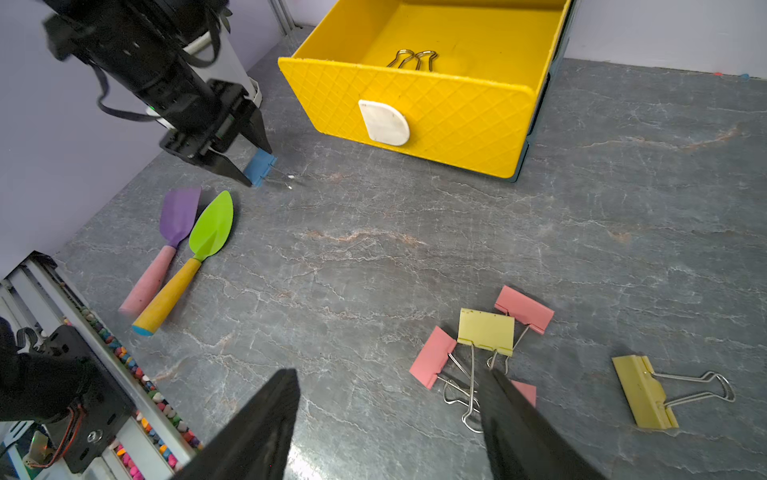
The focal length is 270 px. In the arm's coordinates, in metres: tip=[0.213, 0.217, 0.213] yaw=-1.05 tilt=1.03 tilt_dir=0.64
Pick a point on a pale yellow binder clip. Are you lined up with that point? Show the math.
Pale yellow binder clip: at (643, 389)
Spot straight below the gripper: (424, 404)
Error right in the image ≈ 0.184 m
Error up in the image ≈ 0.011 m
Image right, in the arm's axes = (cos(yaw), sin(yaw)) = (cos(-1.05), sin(-1.05)) = (0.498, -0.867)
Image up, in the arm's axes = (-sin(yaw), cos(yaw)) = (0.867, 0.498)
Move = error right × image right + error up × image up = 0.184 × (0.498, -0.867) + 0.011 × (0.867, 0.498) = (0.101, -0.154) m
Target = tip + move = (0.213, 0.217) + (0.101, -0.154) = (0.314, 0.063) m
Distance to move = √(0.101² + (-0.154)²) = 0.184 m
Lined up (within 0.02 m)? 0.184 ≥ 0.02, so no
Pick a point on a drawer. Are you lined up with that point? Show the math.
Drawer: at (467, 105)
Spot straight below the gripper: (424, 404)
Error right in the image ≈ 0.048 m
Error up in the image ≈ 0.140 m
Image right, in the arm's axes = (cos(yaw), sin(yaw)) = (cos(-1.05), sin(-1.05)) = (0.498, -0.867)
Image up, in the arm's axes = (-sin(yaw), cos(yaw)) = (0.867, 0.498)
Move = error right × image right + error up × image up = 0.048 × (0.498, -0.867) + 0.140 × (0.867, 0.498) = (0.145, 0.028) m
Target = tip + move = (0.213, 0.217) + (0.145, 0.028) = (0.358, 0.245) m
Distance to move = √(0.145² + 0.028²) = 0.148 m
Lined up (within 0.02 m)? 0.148 ≥ 0.02, so no
